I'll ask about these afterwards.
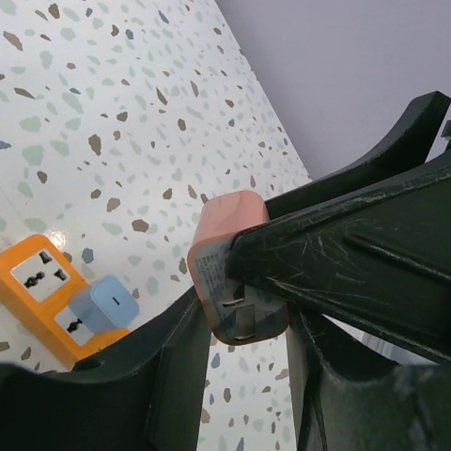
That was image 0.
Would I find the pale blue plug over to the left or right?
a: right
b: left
b

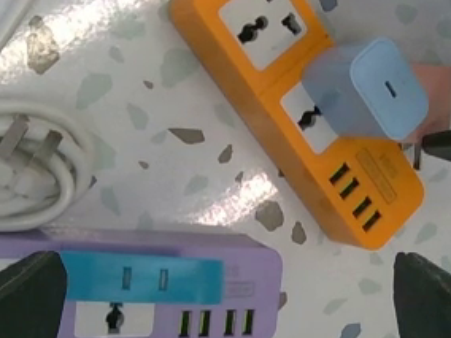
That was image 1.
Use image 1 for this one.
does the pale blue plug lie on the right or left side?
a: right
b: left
a

